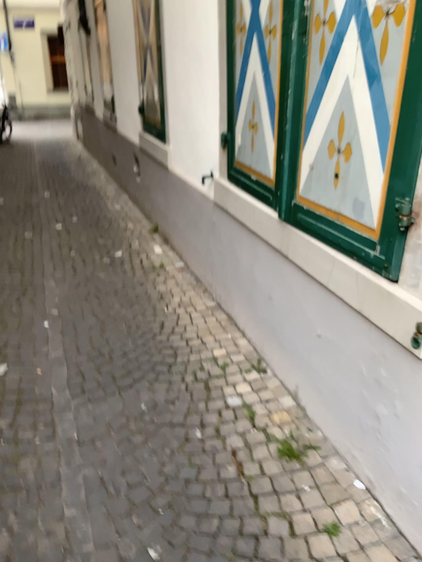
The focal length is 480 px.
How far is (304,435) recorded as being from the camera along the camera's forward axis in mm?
2059

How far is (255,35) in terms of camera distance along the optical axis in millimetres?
2155

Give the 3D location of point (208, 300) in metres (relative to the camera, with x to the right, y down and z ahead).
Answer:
(-0.01, 0.14, 3.30)

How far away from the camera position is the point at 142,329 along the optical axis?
3002mm

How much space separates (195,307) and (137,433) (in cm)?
121

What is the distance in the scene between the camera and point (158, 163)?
4.38 metres

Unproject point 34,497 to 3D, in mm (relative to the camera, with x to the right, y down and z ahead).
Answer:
(-679, 832, 1840)

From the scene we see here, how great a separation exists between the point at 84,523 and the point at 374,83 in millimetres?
1775

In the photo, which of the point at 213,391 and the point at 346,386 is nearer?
the point at 346,386

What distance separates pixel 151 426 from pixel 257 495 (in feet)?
2.02

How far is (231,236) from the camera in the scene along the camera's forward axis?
2.85 metres

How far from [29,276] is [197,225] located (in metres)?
1.48

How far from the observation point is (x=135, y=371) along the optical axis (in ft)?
8.50

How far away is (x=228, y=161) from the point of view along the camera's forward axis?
2688 millimetres

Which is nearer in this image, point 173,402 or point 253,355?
point 173,402

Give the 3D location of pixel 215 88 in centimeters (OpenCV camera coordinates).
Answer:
(3, -111, 275)

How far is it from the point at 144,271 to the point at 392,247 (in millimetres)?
2663

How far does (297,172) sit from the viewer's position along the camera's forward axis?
196cm

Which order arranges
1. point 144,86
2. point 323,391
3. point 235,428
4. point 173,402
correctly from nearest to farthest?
1. point 323,391
2. point 235,428
3. point 173,402
4. point 144,86

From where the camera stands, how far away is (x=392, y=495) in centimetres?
162

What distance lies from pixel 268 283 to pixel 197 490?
1.03 meters

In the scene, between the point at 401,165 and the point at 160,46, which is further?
the point at 160,46

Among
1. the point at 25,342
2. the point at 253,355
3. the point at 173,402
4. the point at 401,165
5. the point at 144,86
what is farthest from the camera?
the point at 144,86
